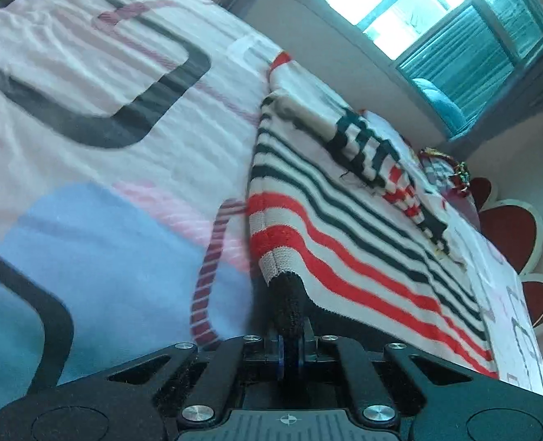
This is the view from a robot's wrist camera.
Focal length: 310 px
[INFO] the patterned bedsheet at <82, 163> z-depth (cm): 13.8
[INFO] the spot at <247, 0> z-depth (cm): 143.1
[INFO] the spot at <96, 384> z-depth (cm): 6.3
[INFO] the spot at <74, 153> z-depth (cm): 13.7
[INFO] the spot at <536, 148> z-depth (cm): 165.8
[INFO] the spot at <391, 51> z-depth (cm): 177.4
